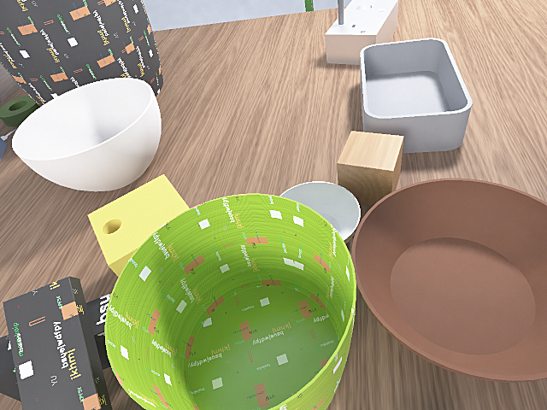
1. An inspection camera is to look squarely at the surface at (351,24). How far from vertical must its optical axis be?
1°
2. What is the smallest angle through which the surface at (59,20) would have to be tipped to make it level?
89°
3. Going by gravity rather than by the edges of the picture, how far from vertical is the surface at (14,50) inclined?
2°
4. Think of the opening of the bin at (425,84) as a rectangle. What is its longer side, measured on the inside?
16.7 cm
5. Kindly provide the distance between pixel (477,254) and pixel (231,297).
20.8 cm
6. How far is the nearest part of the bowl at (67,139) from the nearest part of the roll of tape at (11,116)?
19.9 cm
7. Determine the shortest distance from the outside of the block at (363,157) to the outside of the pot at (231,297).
10.4 cm
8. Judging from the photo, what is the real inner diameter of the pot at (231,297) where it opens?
13.7 cm
